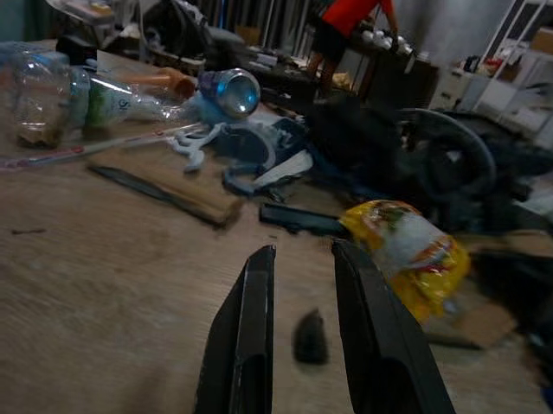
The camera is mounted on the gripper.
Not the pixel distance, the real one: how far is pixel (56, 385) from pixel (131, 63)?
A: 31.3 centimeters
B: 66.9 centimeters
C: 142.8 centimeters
B
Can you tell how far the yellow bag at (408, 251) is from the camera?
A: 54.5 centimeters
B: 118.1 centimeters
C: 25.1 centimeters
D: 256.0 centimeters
C
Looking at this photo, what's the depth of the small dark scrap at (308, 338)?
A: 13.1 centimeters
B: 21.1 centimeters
B
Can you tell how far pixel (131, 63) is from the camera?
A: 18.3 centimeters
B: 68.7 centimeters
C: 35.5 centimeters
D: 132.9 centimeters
B
